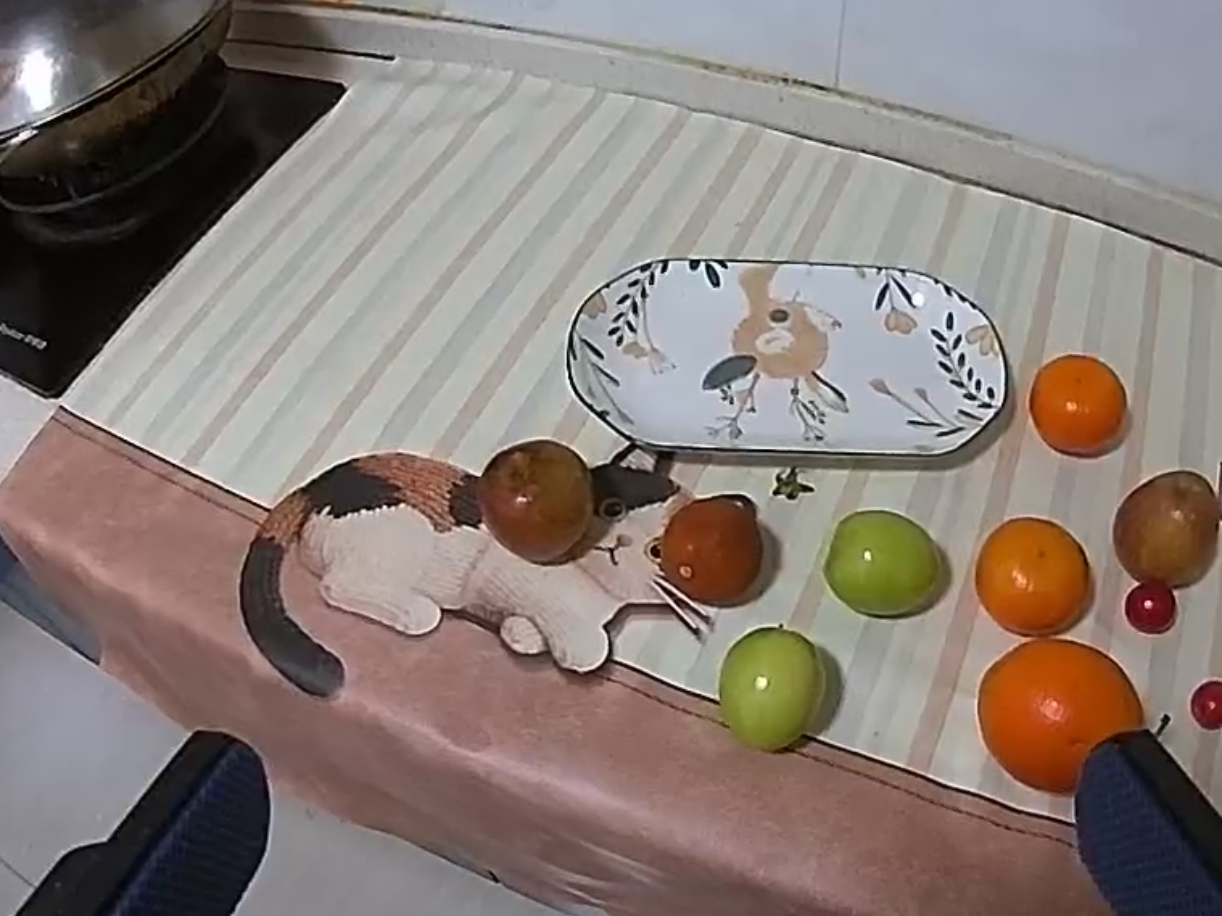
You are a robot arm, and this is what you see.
Cutting the print down the middle and keeping only the left piece, would you still have most of the large orange @ (1048,704)?
No.
Cutting the photo along a vertical line between the large orange @ (1048,704) and the green apple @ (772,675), which half, right or left, would the green apple end up in?
Left.
If the green apple and the floral plate @ (691,354) were each packed in a box cut exactly to size, which box would the floral plate @ (691,354) go into, the smaller box or the bigger box?
The bigger box.
